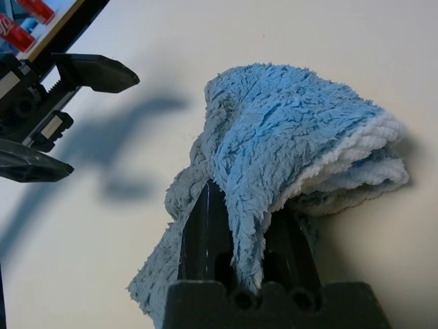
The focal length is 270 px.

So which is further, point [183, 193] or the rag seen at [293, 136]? Point [183, 193].
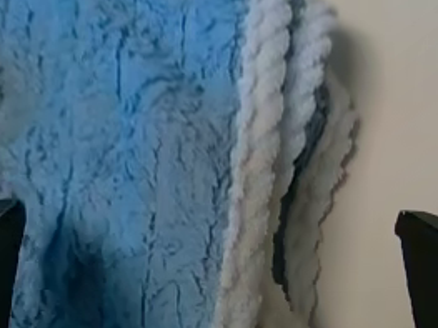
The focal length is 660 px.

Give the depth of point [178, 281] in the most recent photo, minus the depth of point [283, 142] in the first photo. 0.036 m.
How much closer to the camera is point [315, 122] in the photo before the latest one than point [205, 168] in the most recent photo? 0.038 m.
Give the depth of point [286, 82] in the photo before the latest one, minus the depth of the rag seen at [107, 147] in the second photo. -0.025 m.
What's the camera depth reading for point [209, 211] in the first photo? 0.085 m.
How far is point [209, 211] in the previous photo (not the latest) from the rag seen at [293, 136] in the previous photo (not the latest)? 0.036 m.
